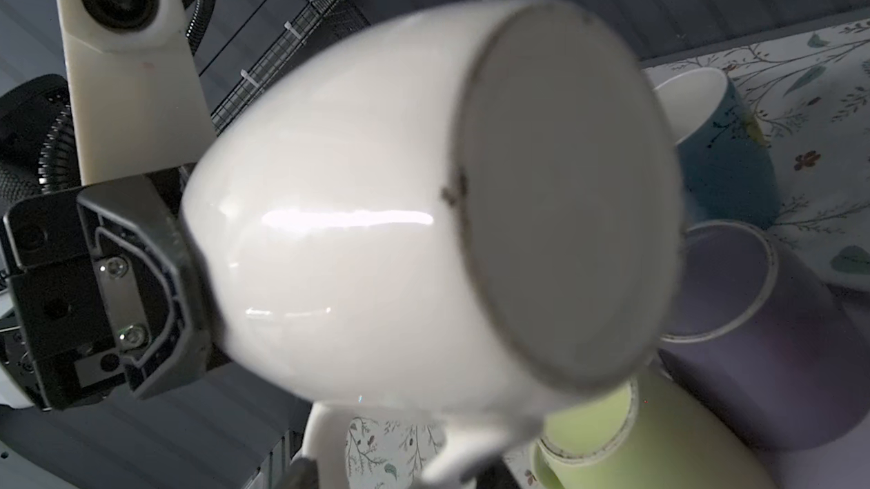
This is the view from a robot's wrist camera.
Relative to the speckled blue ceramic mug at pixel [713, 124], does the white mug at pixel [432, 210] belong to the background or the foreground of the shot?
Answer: the foreground
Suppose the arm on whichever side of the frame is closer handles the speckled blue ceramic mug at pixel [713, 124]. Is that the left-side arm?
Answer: no
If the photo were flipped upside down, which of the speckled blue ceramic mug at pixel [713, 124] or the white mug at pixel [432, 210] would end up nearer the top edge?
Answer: the white mug
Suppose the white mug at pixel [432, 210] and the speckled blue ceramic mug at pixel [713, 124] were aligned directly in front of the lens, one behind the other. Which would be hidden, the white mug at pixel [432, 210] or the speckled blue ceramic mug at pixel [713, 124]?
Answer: the speckled blue ceramic mug
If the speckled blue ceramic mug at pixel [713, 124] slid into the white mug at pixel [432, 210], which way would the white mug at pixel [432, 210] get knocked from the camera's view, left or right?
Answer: left
